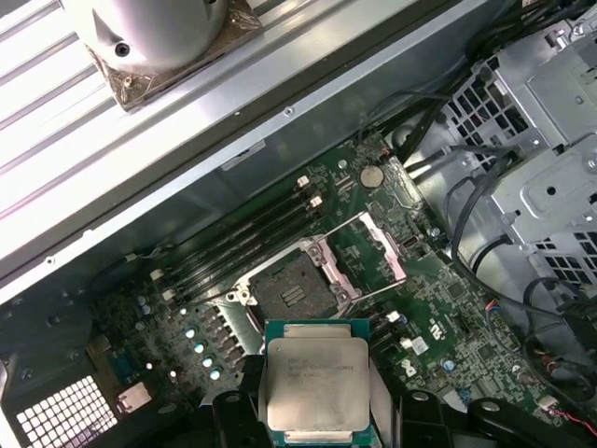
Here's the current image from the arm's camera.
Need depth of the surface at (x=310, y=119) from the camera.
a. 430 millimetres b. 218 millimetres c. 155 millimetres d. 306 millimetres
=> b
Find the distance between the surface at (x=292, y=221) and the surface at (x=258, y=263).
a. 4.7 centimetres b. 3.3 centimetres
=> a
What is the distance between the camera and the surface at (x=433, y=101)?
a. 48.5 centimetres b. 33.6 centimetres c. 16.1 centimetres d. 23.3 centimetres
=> b
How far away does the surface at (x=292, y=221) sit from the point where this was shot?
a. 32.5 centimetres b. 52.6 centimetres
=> a
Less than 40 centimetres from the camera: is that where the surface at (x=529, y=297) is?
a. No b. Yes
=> b
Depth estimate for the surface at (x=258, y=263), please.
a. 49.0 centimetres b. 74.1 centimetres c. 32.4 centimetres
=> c
